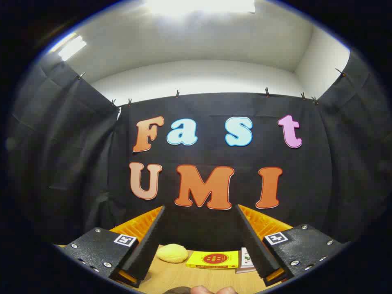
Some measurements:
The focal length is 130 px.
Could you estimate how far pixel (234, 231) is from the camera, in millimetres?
About 670 mm
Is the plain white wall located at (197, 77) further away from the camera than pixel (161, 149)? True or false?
True
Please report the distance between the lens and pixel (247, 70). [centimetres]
About 172.8 cm
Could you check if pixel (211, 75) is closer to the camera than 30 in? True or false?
False
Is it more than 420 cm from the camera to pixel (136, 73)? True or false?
False
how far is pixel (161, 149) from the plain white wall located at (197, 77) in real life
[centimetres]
About 139.9 cm
